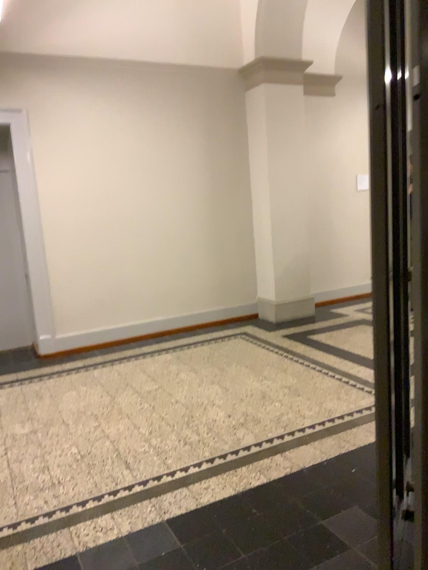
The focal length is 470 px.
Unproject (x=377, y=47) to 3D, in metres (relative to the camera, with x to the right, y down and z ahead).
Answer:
(0.51, -0.72, 1.48)

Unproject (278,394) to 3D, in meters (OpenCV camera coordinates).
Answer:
(0.49, 0.87, 3.57)

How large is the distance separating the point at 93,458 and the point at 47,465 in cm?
27

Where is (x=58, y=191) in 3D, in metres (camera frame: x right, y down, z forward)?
(-1.62, -0.91, 4.96)

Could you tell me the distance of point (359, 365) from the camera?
409cm

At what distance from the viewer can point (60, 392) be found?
3.91 metres

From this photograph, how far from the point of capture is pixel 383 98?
5.03 feet

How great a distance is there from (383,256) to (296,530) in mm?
1280

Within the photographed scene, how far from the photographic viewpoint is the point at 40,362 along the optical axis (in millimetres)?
4793

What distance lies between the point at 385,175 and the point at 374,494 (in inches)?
58.5

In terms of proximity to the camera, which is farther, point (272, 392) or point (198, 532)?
point (272, 392)

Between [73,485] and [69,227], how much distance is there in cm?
304

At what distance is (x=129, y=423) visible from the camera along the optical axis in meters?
3.24

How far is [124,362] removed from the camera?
4555mm

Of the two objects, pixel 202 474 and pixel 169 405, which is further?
pixel 169 405

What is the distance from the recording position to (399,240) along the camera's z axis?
6.08ft

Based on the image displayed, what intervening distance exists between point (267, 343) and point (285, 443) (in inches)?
81.0

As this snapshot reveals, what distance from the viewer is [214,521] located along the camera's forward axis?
2152mm

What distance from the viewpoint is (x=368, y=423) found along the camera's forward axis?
3029 mm

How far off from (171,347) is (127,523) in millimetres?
2801

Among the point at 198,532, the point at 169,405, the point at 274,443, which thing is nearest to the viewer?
the point at 198,532

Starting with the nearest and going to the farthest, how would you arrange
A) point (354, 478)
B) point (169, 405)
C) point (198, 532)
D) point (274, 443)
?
1. point (198, 532)
2. point (354, 478)
3. point (274, 443)
4. point (169, 405)
